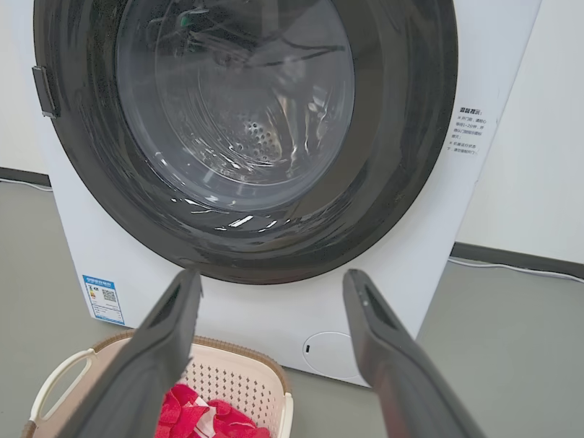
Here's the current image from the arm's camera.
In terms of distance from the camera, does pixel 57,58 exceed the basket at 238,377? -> no
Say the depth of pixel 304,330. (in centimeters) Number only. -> 52.7
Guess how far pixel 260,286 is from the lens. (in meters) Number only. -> 0.509
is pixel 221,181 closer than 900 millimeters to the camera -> yes
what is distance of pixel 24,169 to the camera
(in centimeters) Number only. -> 116.4
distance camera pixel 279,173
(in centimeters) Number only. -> 43.9
